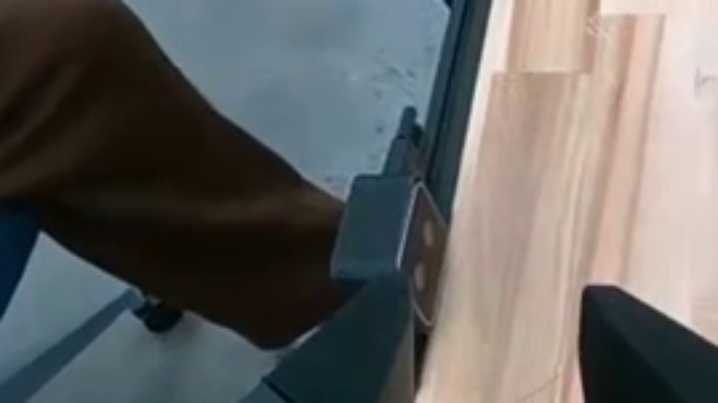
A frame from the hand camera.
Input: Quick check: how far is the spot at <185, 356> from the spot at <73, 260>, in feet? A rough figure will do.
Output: 1 foot.
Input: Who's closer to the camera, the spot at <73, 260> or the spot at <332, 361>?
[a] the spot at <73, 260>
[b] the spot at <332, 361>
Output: [b] the spot at <332, 361>
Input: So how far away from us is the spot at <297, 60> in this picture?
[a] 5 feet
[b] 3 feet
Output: [a] 5 feet
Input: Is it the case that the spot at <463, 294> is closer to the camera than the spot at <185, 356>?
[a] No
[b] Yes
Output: [b] Yes
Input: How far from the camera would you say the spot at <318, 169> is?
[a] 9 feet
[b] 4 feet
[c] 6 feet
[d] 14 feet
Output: [b] 4 feet
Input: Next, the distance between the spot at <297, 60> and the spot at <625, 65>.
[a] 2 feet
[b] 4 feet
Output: [b] 4 feet
